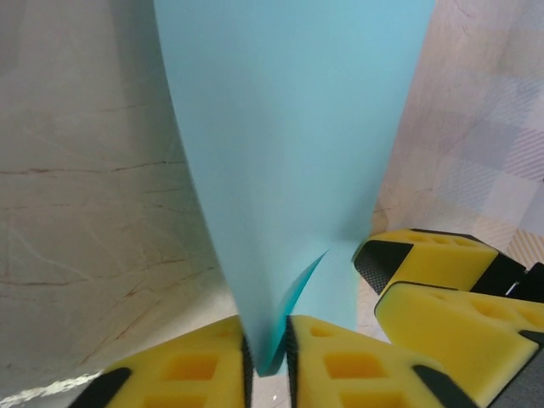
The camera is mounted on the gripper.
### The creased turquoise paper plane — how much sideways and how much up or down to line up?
right 0.5 cm, then up 6.1 cm

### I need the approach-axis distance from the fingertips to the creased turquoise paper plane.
2.4 cm

